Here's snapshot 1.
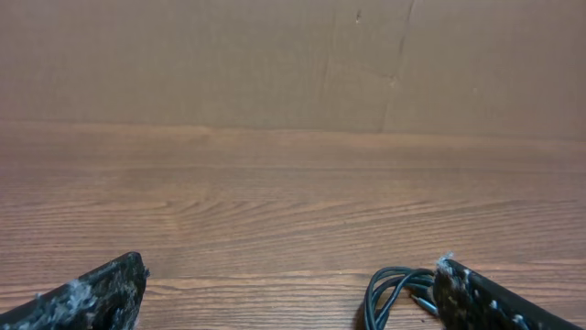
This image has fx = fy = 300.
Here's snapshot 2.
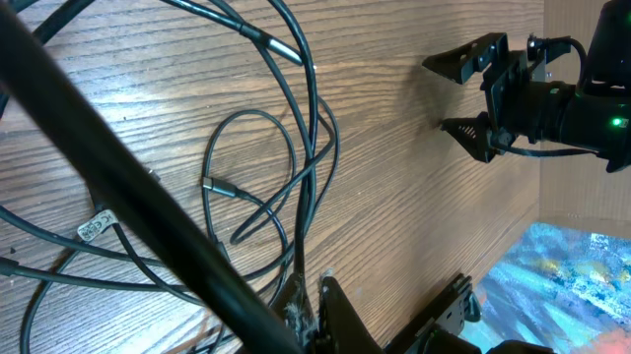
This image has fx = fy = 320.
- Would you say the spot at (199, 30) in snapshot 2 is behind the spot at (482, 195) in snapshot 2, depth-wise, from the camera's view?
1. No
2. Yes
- 1.
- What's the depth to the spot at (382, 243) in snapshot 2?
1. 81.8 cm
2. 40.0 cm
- 2.
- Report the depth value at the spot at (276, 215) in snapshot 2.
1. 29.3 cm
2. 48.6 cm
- 1.
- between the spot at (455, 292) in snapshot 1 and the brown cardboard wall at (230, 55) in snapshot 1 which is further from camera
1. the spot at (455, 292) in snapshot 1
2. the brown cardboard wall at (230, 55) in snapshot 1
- 2.
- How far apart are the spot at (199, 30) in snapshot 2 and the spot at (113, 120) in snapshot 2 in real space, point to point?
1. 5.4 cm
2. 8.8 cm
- 2.
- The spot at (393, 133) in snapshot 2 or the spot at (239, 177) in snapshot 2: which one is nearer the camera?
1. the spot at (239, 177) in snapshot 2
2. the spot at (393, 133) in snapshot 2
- 1.
